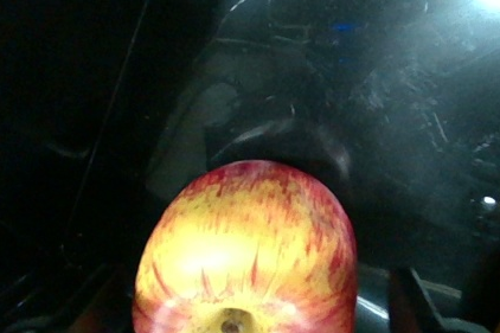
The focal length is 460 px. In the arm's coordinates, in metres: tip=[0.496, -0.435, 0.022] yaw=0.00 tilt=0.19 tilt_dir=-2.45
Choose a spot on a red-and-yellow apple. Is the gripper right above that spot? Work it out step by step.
Red-and-yellow apple: pixel (248, 286)
Spot straight below the gripper: (256, 292)
Offset right in the picture ≈ 0.007 m
Offset up in the picture ≈ 0.029 m
Picture right, in the arm's axes = (cos(yaw), sin(yaw)) = (cos(0.00), sin(0.00)) = (1.000, 0.000)
Picture up, in the arm's axes = (-sin(yaw), cos(yaw)) = (0.000, 1.000)
Move = offset right × picture right + offset up × picture up = 0.007 × (1.000, 0.000) + 0.029 × (0.000, 1.000) = (0.007, 0.029) m
New position = tip + move = (0.496, -0.435) + (0.007, 0.029) = (0.503, -0.406) m
Distance to move = √(0.007² + 0.029²) = 0.030 m
Lined up (within 0.02 m)? 0.030 ≥ 0.02, so no
